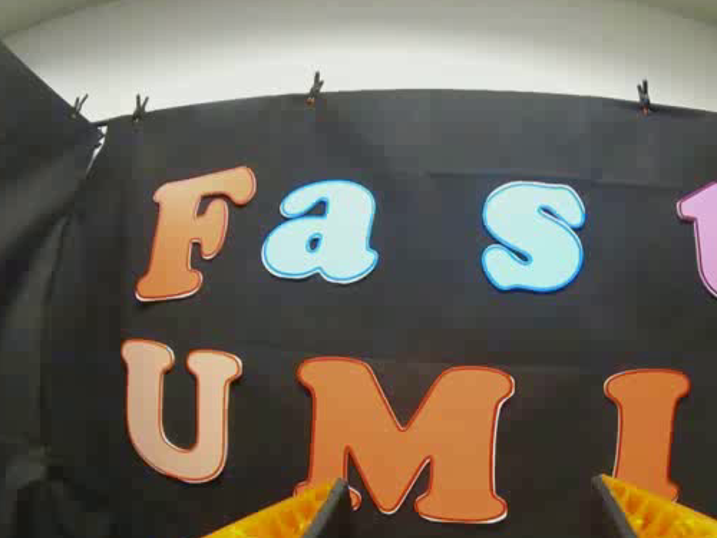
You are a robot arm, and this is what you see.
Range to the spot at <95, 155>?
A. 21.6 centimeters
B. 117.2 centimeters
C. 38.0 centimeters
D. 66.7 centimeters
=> B
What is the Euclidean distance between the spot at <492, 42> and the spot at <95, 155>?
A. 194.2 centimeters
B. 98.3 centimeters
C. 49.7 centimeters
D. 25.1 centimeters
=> A
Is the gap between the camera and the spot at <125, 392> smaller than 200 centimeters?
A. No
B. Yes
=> B
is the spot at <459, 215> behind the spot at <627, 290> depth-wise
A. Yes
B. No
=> A
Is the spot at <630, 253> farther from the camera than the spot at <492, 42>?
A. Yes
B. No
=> B
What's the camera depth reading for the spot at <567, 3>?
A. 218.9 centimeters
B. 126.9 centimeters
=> A
